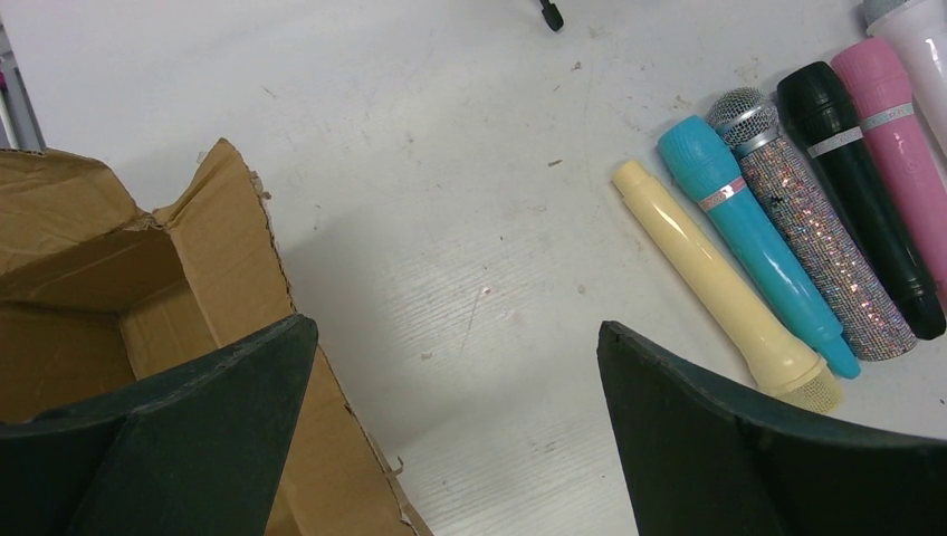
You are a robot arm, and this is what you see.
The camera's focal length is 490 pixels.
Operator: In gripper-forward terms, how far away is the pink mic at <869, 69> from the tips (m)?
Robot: Roughly 0.292 meters ahead of the tips.
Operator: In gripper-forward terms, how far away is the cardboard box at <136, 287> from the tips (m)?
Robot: Roughly 0.132 meters ahead of the tips.
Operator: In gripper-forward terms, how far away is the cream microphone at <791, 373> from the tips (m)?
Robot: Roughly 0.082 meters ahead of the tips.
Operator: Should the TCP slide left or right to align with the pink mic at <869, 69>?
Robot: I'm going with right.
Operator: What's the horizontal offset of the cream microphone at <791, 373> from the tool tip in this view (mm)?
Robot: Roughly 233 millimeters to the right.
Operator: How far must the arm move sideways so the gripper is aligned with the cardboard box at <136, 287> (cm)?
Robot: Roughly 24.3 centimeters to the left for the cardboard box at <136, 287>.
